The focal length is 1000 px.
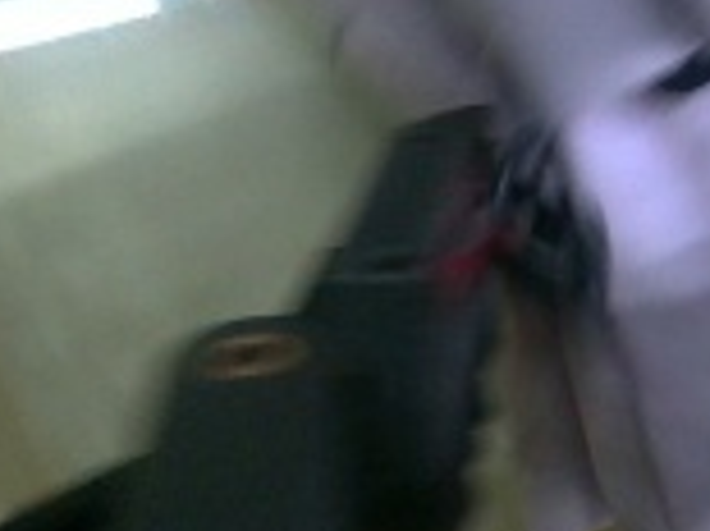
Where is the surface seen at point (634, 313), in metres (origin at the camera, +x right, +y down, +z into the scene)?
(0.024, 0.004, 0.086)

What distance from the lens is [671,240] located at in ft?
0.276

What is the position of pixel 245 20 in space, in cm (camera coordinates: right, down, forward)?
(-1.7, -3.9, 16.2)

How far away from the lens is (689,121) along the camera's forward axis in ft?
0.271

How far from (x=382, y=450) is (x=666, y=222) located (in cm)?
3.2

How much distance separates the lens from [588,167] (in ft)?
0.279

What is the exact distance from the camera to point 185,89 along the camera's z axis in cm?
16.4

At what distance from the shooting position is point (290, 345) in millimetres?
74

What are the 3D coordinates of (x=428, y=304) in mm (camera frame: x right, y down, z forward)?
(6, 3, 76)

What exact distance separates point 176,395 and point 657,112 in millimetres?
45

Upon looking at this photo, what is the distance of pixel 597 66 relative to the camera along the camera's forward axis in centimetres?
8.2

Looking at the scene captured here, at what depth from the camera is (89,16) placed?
0.161 meters

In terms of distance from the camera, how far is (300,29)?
0.536ft

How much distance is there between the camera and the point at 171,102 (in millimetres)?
165
